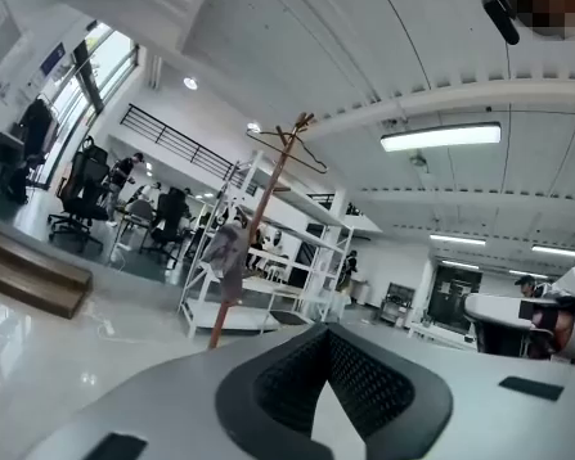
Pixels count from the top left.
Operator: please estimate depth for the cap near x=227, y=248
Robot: 0.72 meters.
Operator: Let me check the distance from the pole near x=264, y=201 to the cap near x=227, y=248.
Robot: 0.24 meters.
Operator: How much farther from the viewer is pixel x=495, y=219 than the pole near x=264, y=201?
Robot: 1.63 meters.
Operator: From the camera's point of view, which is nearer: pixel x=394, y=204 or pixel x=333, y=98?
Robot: Pixel x=333, y=98.
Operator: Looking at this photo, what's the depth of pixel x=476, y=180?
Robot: 1.98 meters.
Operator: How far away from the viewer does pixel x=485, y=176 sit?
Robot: 1.80 meters.
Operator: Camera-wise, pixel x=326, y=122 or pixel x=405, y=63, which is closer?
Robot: Pixel x=405, y=63.
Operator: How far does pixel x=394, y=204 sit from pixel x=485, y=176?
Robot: 2.11 meters.
